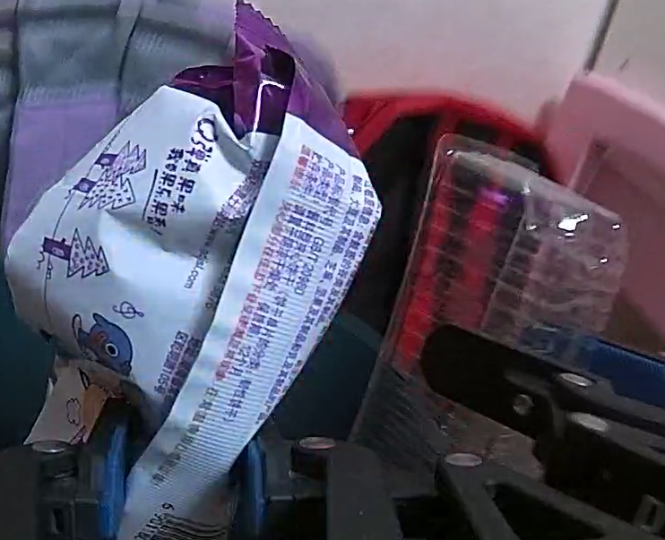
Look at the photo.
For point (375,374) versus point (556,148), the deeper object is point (556,148).
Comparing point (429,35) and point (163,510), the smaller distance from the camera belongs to point (163,510).
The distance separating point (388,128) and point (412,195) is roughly 7.0 centimeters.
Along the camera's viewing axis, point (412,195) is 59.2 centimeters out.
